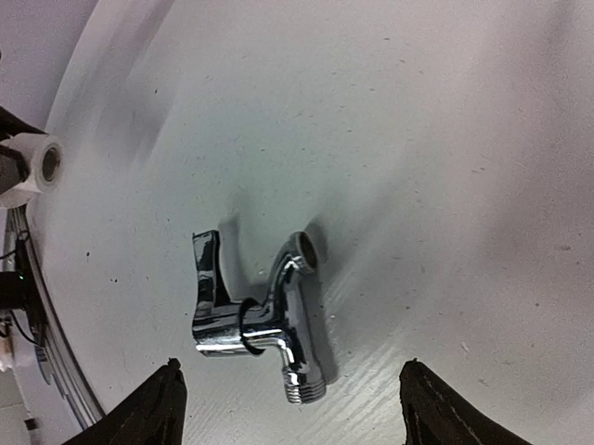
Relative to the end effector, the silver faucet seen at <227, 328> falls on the left.
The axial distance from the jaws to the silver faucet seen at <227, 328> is 2 in.
